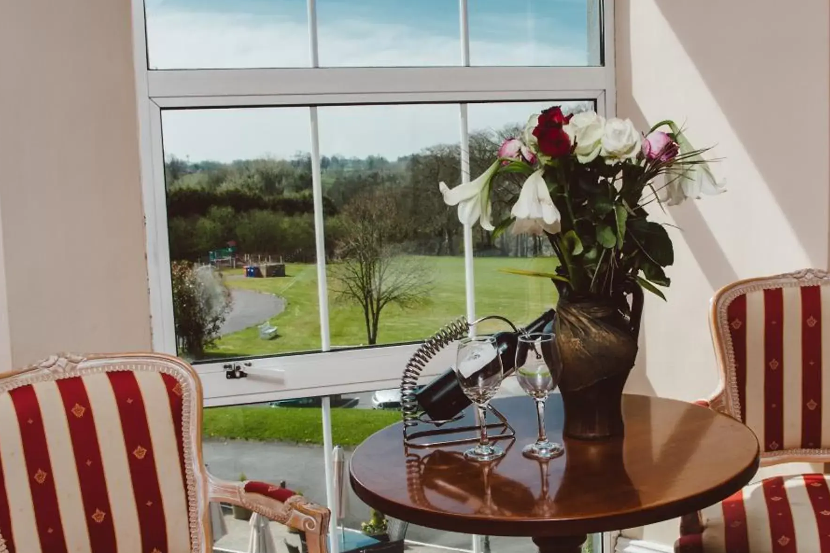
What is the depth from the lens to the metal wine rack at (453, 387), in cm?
215.8
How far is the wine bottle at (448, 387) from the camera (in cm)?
205.3
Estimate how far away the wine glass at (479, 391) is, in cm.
196.7
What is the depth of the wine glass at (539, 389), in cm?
197.6
